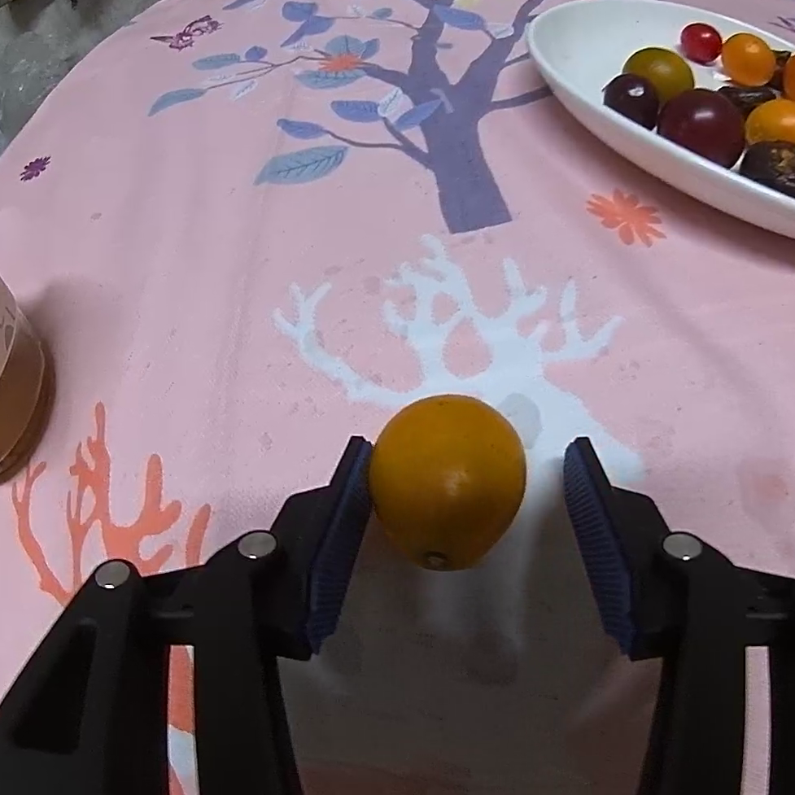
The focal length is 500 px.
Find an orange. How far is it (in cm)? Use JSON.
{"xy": [446, 481], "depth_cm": 10.0}
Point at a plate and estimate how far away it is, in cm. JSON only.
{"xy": [556, 45], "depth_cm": 24.7}
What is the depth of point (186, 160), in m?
0.211
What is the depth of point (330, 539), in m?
0.083
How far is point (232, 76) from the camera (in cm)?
26.8
